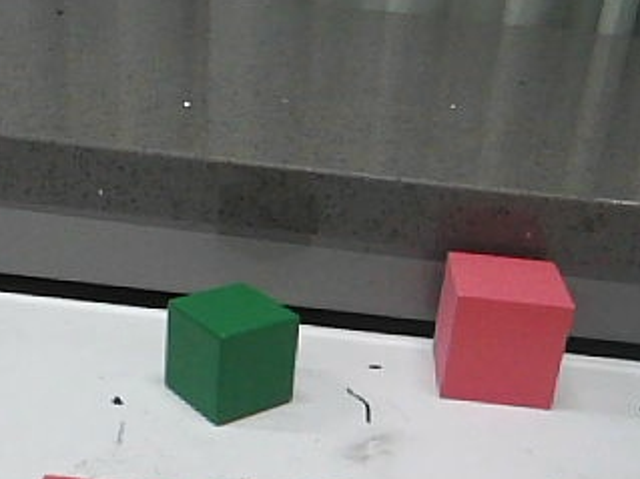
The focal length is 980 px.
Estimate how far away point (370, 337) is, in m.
0.58
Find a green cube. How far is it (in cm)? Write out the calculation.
Position in the image: (233, 337)
Edge pixels: (228, 422), (234, 286)
Span in pixels = √((234 - 228)² + (422 - 286)²) = 136 px
Physical span ≈ 7.0 cm
Depth = focal length · physical span / span in pixels = 980 · 7.0 / 136 = 50.4 cm
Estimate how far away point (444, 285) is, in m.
0.55
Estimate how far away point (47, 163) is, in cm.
56.1
